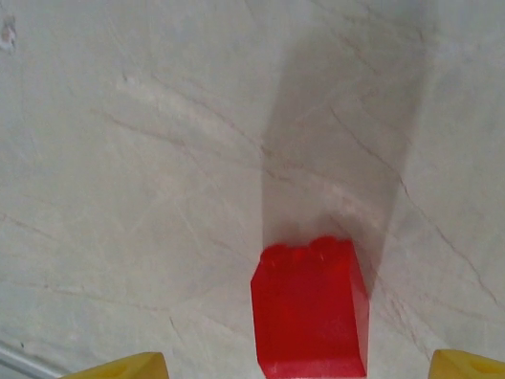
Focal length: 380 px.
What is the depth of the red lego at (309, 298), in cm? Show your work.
True size ≈ 4.0 cm
Edge pixels: (308, 245), (312, 378)
Size in pixels = √((312 - 308)² + (378 - 245)²) = 133 px
Depth = focal length · true size / size in pixels = 380 · 4.0 / 133 = 11.4 cm
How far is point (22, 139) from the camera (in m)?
0.12
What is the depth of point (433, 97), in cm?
9.3
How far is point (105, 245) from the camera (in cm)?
14.4
